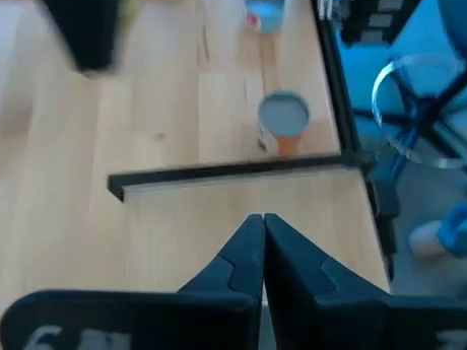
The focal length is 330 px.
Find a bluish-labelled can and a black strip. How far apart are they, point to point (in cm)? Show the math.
Bluish-labelled can: pixel (264, 0), depth ≈ 50.9 cm
Black strip: pixel (352, 160), depth ≈ 24.6 cm
Offset across the image ≈ 26.1 cm
Depth offset = 50.9 − 24.6 = 26.3 cm
Straight-line distance = √(offset across the image² + depth offset²) = √(26.1² + 26.3²) = 37.1 cm
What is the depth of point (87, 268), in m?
0.388
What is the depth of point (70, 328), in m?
0.036
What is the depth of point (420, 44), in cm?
149.3
